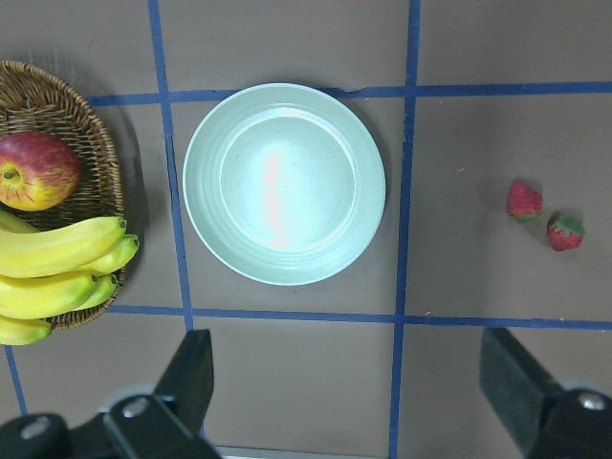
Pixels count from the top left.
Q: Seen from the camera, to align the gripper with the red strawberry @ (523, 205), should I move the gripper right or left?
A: right
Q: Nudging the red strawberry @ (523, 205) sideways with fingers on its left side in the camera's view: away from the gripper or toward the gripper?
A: away from the gripper
